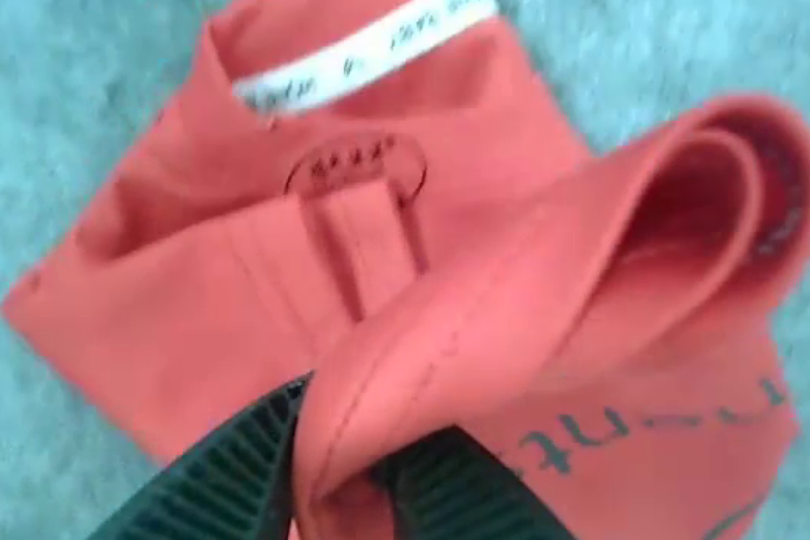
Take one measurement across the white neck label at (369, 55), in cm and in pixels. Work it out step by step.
True size ~ 1.2 cm
Edges: (357, 30), (380, 78)
Size in the image = sqrt((380 - 357)**2 + (78 - 30)**2) = 53 px
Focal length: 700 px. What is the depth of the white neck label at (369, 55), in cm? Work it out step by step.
Distance = focal length * true size / size in the image = 700 * 1.2 / 53 = 15.8 cm
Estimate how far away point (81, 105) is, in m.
0.17
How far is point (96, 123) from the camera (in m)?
0.17
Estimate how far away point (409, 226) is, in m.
0.17
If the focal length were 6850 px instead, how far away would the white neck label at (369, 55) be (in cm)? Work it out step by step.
Distance = focal length * true size / size in the image = 6850 * 1.2 / 53 = 155.1 cm
